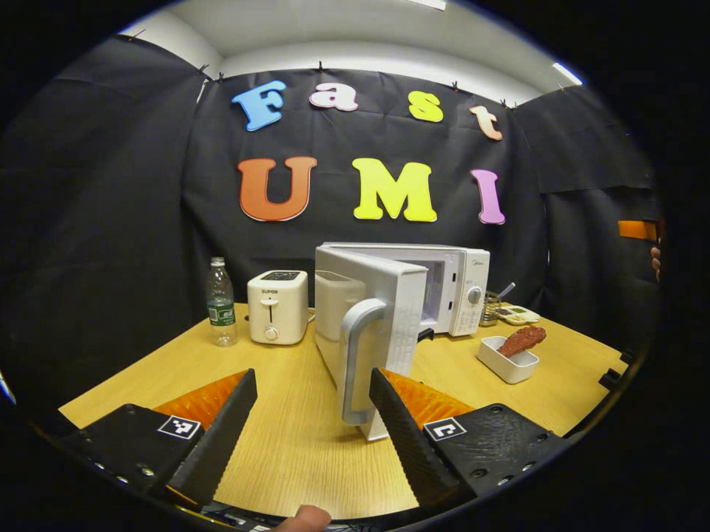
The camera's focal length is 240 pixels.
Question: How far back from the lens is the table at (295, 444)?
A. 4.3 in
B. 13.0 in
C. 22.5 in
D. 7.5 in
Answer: D

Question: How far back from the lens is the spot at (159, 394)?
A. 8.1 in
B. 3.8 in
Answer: A

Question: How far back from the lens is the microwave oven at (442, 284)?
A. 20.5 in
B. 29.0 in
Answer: A

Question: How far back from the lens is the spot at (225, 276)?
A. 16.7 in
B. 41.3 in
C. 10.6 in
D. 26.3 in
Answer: A

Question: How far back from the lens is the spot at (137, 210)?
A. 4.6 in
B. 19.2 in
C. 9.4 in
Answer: B

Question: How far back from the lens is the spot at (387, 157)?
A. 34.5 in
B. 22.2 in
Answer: A

